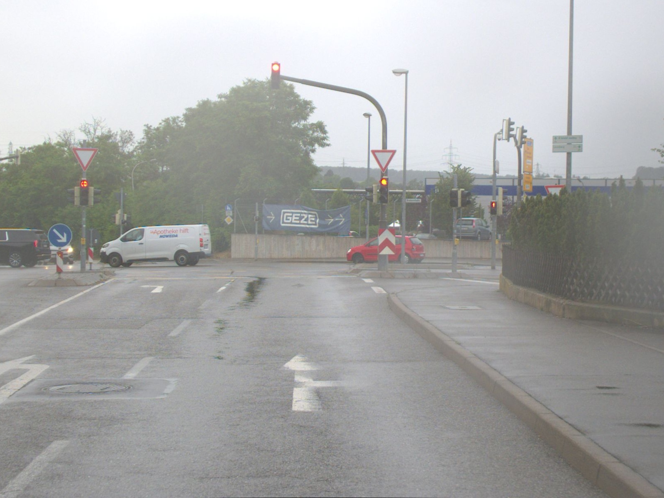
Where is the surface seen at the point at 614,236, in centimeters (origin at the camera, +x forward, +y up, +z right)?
(1921, 17, 381)

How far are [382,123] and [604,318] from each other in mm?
23331

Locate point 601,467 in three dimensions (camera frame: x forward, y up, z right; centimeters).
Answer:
(825, -126, 156)

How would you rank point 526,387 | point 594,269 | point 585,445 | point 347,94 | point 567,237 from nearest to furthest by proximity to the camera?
point 585,445 < point 526,387 < point 594,269 < point 567,237 < point 347,94

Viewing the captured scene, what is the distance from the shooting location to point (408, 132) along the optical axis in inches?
1644

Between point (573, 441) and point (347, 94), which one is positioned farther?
point (347, 94)

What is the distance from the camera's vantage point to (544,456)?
30.4ft

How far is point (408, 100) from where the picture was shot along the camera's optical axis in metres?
41.6

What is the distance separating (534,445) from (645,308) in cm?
916

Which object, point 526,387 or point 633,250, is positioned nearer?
point 526,387

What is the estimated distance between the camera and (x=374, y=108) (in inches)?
1641

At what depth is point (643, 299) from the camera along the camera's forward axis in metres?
18.2

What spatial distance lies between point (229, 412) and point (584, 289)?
9.15 m

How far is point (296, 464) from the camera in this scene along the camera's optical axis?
8.90 meters

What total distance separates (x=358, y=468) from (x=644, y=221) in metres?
10.8

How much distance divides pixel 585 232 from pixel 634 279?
231 cm

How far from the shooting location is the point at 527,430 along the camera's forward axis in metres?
10.5

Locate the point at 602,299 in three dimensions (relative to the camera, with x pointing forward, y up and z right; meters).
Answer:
(19.89, -0.69, 3.78)

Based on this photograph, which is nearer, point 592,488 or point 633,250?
point 592,488

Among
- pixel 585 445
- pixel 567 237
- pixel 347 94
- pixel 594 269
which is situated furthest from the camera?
pixel 347 94

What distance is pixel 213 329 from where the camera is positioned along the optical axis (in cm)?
1967

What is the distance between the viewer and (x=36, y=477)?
27.7ft

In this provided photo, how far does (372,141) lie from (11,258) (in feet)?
38.4
